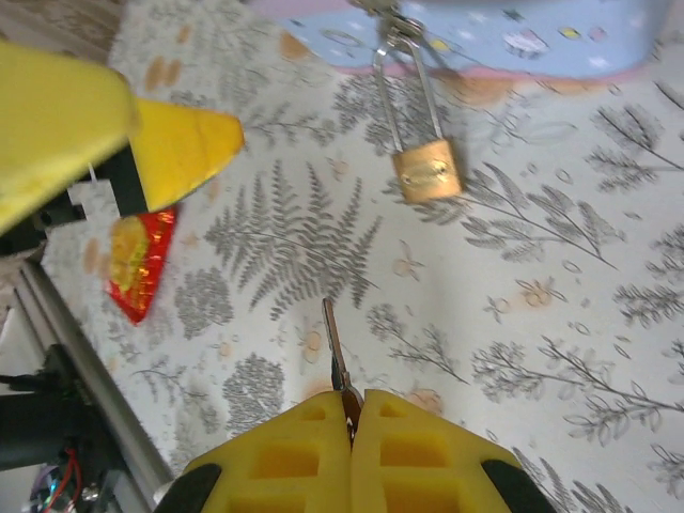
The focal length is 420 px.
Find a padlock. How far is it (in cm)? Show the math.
Pixel: (429, 175)
Opposite edges: (390, 30), (434, 199)
Size in the image = √((434 − 390)² + (199 − 30)²) = 175 px
Actual size ≈ 7.4 cm
Depth = focal length × actual size / size in the image = 420 × 7.4 / 175 = 17.8 cm
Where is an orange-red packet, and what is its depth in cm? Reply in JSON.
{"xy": [141, 237], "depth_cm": 34.5}
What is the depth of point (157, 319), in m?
0.340
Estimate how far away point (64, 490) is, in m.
0.365
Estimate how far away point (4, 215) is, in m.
0.097
